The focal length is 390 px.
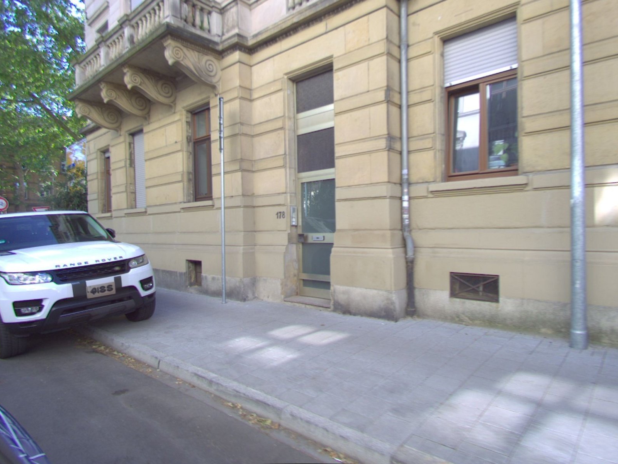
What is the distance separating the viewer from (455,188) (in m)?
5.26

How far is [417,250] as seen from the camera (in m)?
5.57

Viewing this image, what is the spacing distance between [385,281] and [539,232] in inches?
77.9

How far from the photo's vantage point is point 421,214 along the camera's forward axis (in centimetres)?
566

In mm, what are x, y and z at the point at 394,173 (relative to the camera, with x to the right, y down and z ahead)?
(1246, -832, 5613)

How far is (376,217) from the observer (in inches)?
222

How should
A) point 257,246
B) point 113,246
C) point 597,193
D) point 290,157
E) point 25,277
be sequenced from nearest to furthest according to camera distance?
point 597,193, point 25,277, point 113,246, point 290,157, point 257,246

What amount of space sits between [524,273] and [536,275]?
0.42ft

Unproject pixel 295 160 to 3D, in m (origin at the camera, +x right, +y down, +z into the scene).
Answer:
(-0.25, -1.27, 7.00)

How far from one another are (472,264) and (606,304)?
1.44 m

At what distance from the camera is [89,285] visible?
189 inches

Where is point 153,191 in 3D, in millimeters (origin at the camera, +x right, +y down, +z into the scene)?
(-3867, -988, 9612)

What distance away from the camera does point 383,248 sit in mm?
5549

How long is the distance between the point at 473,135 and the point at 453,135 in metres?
0.27

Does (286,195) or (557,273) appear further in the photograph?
(286,195)

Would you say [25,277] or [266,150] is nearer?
[25,277]

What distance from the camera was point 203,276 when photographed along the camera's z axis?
26.0ft

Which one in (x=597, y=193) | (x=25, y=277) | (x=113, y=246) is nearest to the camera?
(x=597, y=193)

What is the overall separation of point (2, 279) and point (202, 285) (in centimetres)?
361

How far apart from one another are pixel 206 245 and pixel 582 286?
21.0ft

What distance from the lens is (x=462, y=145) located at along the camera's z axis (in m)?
5.59

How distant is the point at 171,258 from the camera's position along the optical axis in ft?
28.7

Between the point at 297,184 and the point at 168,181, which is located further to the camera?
the point at 168,181
